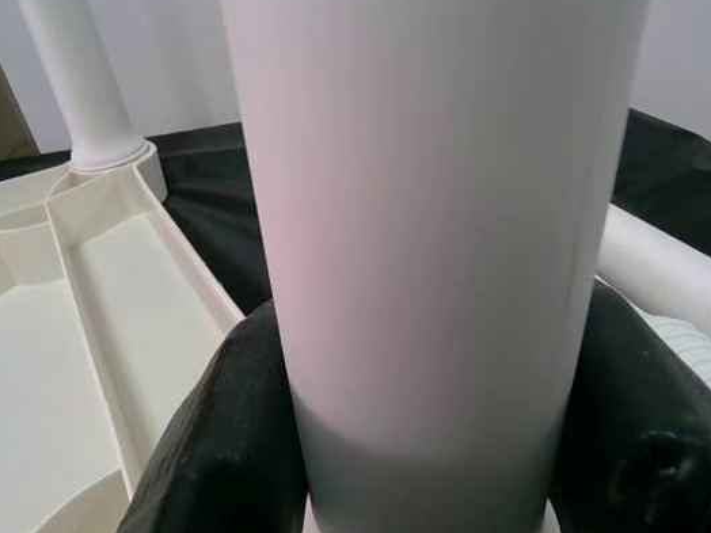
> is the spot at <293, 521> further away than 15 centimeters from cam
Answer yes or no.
no
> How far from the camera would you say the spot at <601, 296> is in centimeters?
7.1
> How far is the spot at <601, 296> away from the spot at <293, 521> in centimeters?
4.9
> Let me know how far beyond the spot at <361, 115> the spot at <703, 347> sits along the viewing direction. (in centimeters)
12.7
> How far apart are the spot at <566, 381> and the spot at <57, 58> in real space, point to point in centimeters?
39.9
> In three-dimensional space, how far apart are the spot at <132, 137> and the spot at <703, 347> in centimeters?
35.9
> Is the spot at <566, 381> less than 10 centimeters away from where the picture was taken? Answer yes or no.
yes
